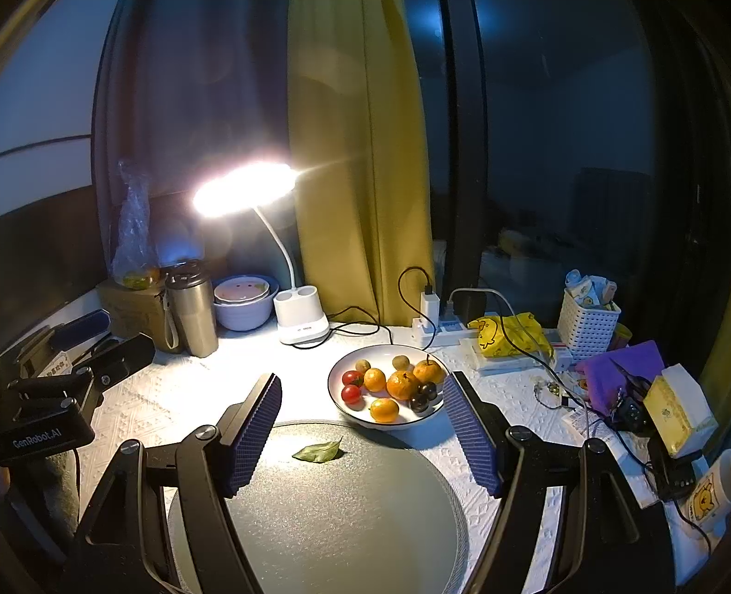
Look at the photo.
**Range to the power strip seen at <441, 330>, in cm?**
Depth: 51.7cm.

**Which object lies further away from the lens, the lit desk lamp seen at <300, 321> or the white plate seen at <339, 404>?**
The lit desk lamp is deeper.

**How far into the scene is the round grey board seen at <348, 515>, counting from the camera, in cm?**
22.5cm.

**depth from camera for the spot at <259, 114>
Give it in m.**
The spot at <259, 114> sits about 0.442m away.

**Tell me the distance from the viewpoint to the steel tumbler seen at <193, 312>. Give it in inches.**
Approximately 16.7in.

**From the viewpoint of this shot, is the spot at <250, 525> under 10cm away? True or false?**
false

